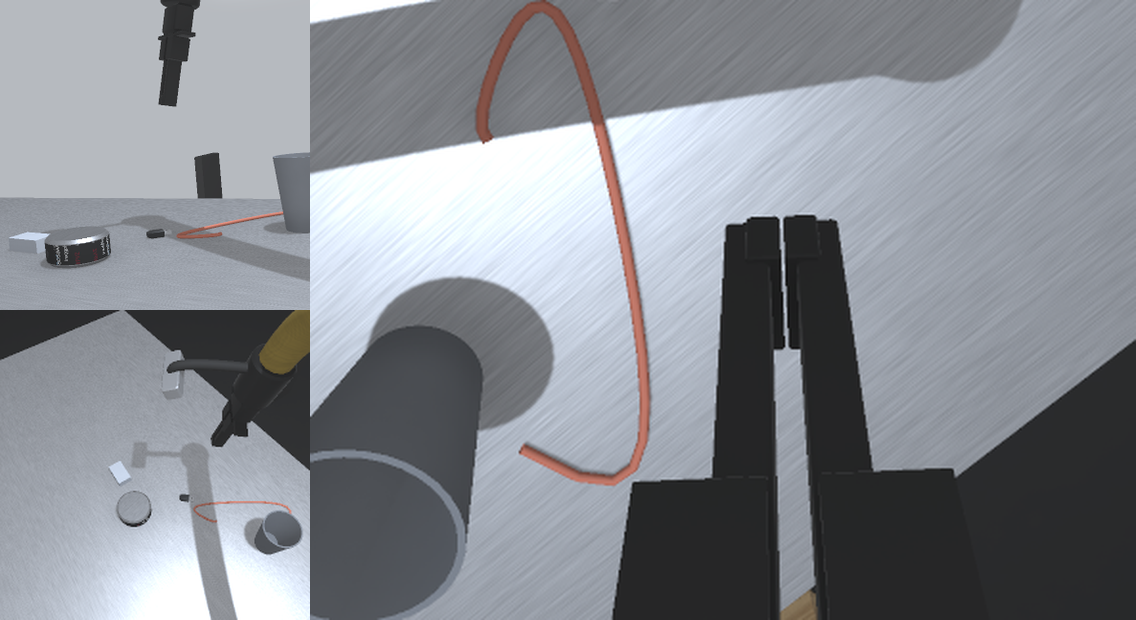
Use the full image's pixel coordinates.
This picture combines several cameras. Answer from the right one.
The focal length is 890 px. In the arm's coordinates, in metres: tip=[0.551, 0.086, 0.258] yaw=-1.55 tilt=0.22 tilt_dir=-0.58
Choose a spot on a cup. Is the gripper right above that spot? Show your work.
Cup: pixel (368, 511)
Where the gripper would land: (717, 66)
Offset right in the image ≈ -0.162 m
Offset up in the image ≈ -0.165 m
Image right, in the arm's axes = (cos(yaw), sin(yaw)) = (cos(-1.55), sin(-1.55)) = (0.021, -1.000)
Image up, in the arm's axes = (-sin(yaw), cos(yaw)) = (1.000, 0.021)
Move = offset right × image right + offset up × image up = -0.162 × (0.021, -1.000) + (-0.165) × (1.000, 0.021) = (-0.168, 0.159) m
Goal = tip + move = (0.551, 0.086) + (-0.168, 0.159) = (0.383, 0.245) m
Distance to move = √((-0.168)² + 0.159²) = 0.231 m
Lined up (within 0.02 m)? 0.231 ≥ 0.02, so no
